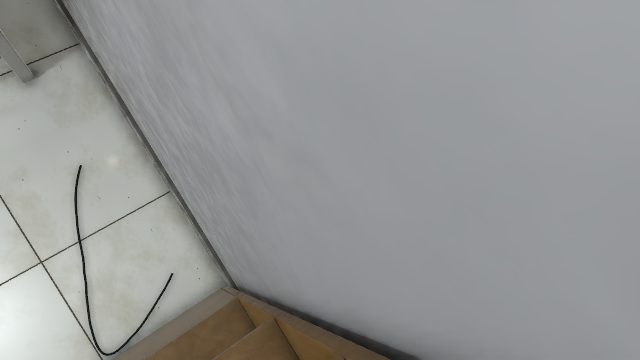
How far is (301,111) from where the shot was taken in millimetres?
269

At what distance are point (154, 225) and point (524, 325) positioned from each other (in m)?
1.14

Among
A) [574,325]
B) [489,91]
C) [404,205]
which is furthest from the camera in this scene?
[404,205]

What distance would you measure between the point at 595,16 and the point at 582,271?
8.1 cm

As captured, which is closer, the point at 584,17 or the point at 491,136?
the point at 584,17

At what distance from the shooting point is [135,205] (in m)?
1.21

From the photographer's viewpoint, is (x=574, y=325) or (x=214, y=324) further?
(x=214, y=324)

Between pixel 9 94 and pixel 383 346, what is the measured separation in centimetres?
118.1

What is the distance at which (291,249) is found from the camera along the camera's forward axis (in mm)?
466

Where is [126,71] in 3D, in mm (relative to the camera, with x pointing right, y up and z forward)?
(-334, 187, 813)

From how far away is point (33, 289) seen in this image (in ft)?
3.64

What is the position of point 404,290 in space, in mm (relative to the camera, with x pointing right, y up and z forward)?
(50, -65, 278)

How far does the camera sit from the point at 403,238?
0.24 meters

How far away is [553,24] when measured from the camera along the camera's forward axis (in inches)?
4.49

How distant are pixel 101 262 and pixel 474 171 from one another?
3.863ft

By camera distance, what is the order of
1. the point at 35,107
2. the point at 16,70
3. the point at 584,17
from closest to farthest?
1. the point at 584,17
2. the point at 16,70
3. the point at 35,107

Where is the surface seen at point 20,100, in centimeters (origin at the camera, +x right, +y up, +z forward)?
(-73.9, 19.6, 116.4)

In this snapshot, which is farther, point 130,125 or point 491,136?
point 130,125

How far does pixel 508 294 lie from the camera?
0.622ft

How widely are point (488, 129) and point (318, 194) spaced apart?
17.7 centimetres

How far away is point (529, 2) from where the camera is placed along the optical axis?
11.6cm

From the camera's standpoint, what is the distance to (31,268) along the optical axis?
3.661 feet

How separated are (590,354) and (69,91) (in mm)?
1301
